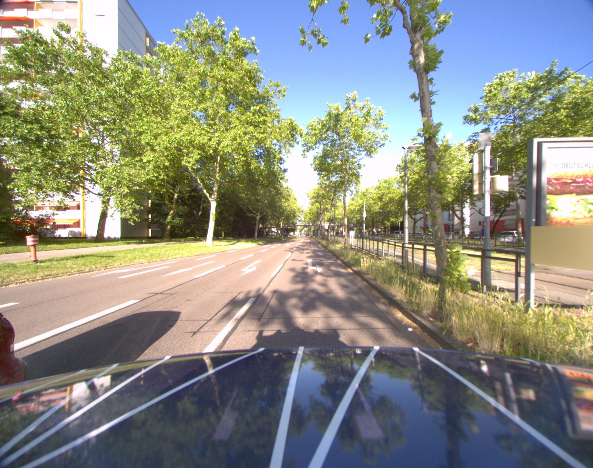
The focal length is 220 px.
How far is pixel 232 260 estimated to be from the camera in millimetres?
14607

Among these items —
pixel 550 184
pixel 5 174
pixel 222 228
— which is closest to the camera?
pixel 550 184

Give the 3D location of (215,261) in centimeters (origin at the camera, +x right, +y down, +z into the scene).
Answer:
(-528, 180, 1457)

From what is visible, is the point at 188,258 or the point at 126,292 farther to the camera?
the point at 188,258

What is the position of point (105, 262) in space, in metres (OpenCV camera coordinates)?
(-10.20, 1.51, 12.05)

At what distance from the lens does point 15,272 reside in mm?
8953

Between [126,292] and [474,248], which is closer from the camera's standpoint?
[126,292]

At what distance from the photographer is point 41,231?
58.8ft

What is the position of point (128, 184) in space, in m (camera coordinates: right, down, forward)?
(-12.40, -3.66, 16.71)

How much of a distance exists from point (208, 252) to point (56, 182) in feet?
33.8

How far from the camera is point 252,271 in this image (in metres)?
10.4

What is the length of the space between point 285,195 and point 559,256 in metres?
36.7

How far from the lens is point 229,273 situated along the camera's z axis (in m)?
10.1

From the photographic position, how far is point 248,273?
990 cm

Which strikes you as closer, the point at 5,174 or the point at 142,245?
the point at 5,174

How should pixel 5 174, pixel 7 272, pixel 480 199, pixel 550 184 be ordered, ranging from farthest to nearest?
pixel 5 174 > pixel 7 272 > pixel 480 199 > pixel 550 184

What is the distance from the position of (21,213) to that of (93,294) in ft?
49.2

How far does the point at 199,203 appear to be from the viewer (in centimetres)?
4085

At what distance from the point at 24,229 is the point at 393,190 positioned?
1808 inches

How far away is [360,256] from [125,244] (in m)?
21.2

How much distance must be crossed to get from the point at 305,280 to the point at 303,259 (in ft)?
20.5

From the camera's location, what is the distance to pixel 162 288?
7.52m

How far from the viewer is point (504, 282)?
644cm
